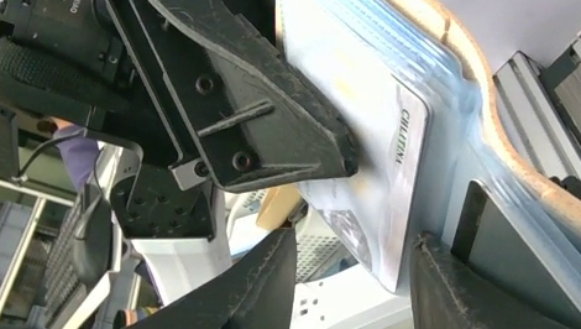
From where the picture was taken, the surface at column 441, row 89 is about 4.3in away.
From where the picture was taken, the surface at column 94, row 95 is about 11.2in away.
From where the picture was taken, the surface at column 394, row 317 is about 17.9in away.
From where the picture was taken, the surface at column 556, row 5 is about 24.0in away.
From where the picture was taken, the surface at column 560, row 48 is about 25.5in away.
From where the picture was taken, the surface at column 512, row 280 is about 4.2in away.
